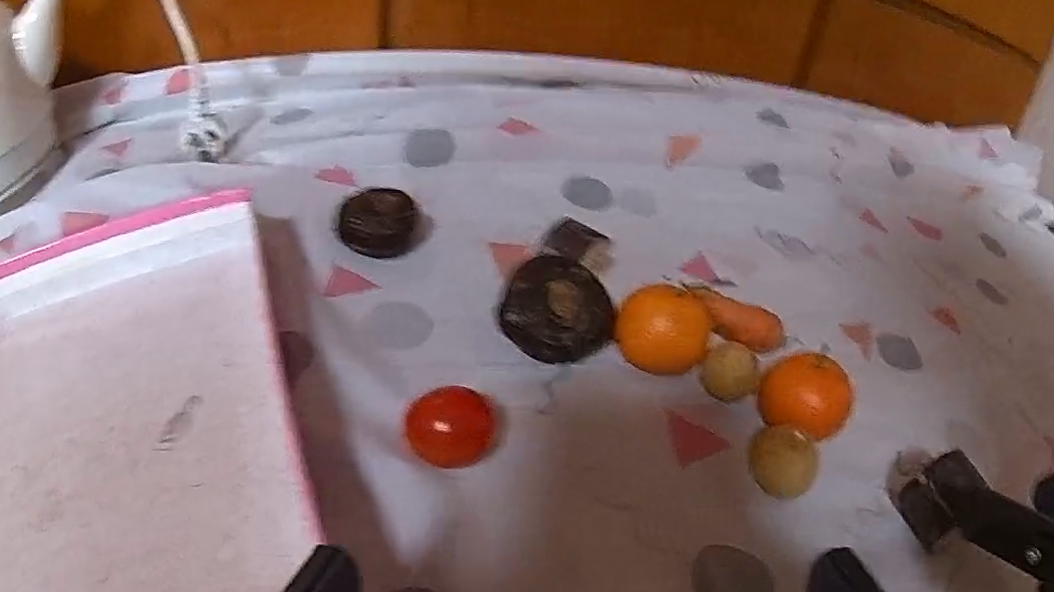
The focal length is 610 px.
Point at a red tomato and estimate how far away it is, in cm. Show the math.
Position in the image: (450, 423)
Endpoints: (404, 427), (494, 427)
Size in pixels = 494 - 404 = 90 px
True size: about 3.0 cm
Distance from the camera = focal length * true size / size in pixels = 610 * 3.0 / 90 = 20.3 cm
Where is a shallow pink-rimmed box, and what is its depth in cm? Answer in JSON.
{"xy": [91, 486], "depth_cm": 16.4}
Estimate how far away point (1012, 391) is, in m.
0.302
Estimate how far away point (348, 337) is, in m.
0.238
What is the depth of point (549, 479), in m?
0.211
